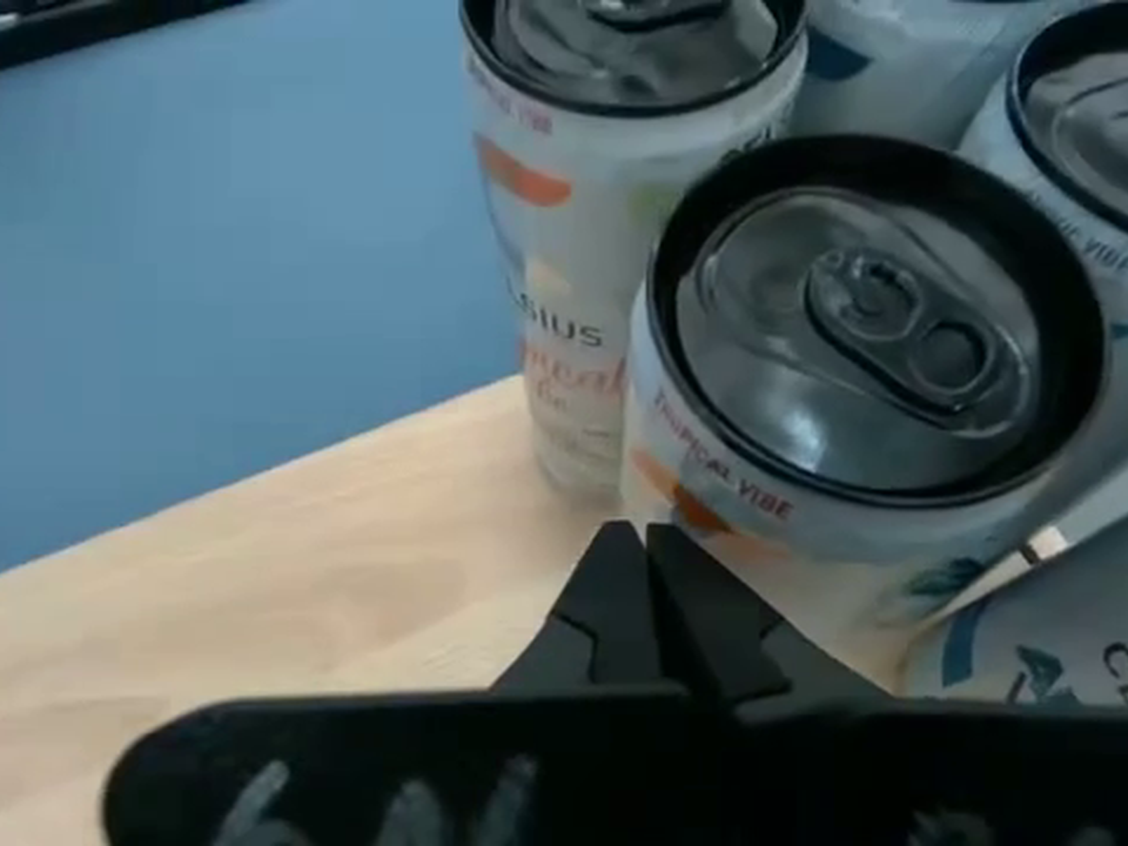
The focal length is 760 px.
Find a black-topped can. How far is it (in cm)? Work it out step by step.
Position in the image: (865, 348)
Opposite edges: (655, 266), (1039, 488)
Span in pixels = √((1039 − 655)² + (488 − 266)²) = 444 px
Actual span ≈ 5.4 cm
Depth = focal length × actual span / span in pixels = 760 × 5.4 / 444 = 9.2 cm
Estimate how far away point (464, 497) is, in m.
0.248
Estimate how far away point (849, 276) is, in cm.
10.0
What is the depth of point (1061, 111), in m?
0.108
